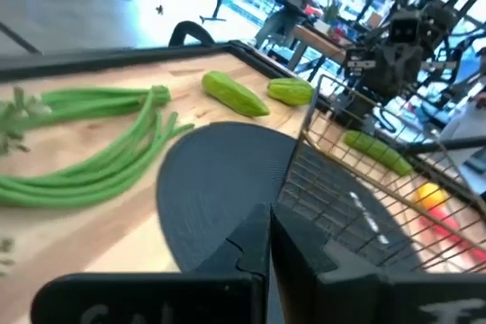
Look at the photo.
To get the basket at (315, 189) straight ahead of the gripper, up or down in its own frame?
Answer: Down.
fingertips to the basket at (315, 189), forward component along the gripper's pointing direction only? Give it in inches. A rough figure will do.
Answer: 12in.
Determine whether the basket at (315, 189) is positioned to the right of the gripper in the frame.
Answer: Yes.
